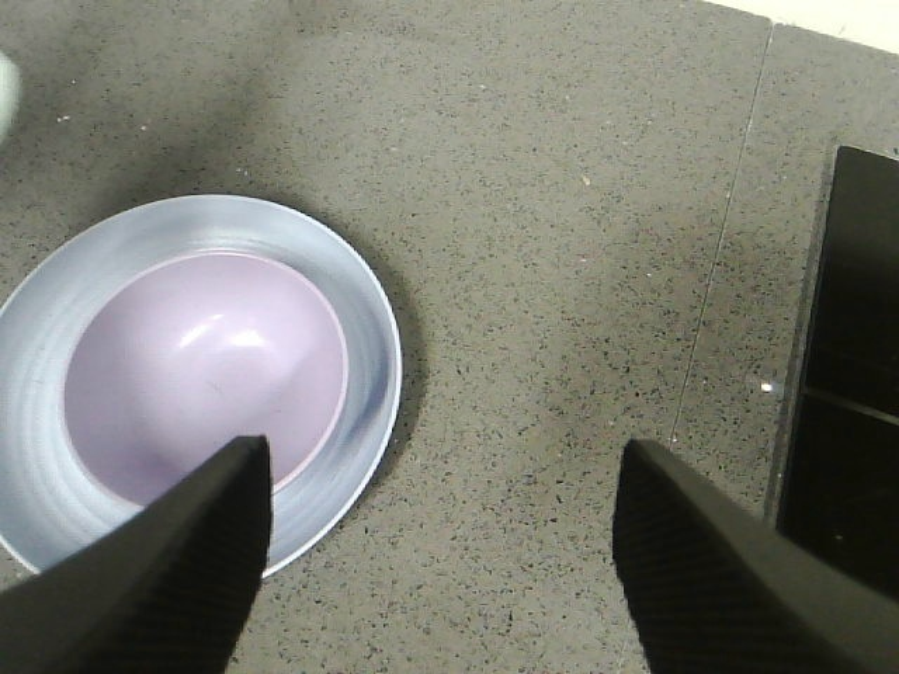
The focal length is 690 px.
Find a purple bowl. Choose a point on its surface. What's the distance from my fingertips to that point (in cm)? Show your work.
Where the fingertips would meet: at (448, 488), depth ≈ 12.0 cm
Purple bowl: at (219, 347), depth ≈ 37.9 cm
Forward = object depth - fingertip depth = 37.9 - 12.0 = 25.9 cm
Right of the fingertips ≈ -12.5 cm
Down from the fingertips ≈ -1.3 cm
Straight-line distance = √(forward² + right² + down²) = √(25.9² + (-12.5)² + (-1.3)²) = 28.8 cm
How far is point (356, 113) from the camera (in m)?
0.471
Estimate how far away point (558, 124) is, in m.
0.470
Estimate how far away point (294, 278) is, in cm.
35.8
